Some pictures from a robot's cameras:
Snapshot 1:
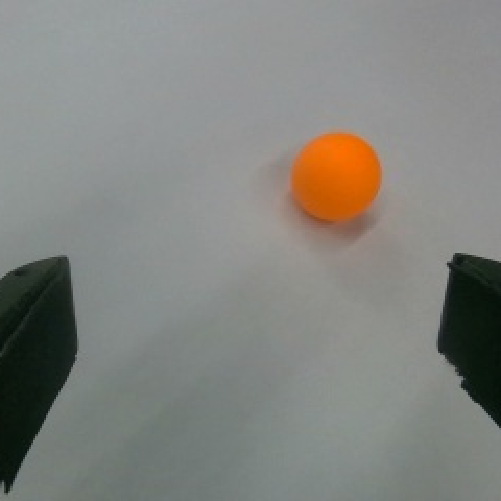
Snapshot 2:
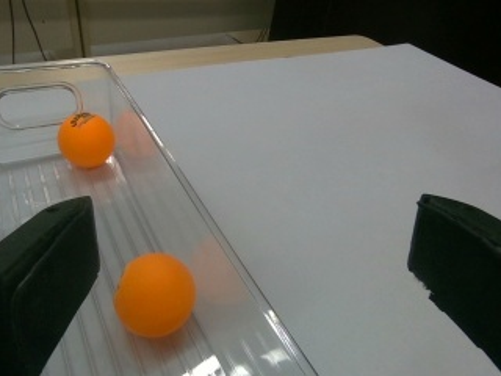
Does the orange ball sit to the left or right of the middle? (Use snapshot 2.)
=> left
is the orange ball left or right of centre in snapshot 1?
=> right
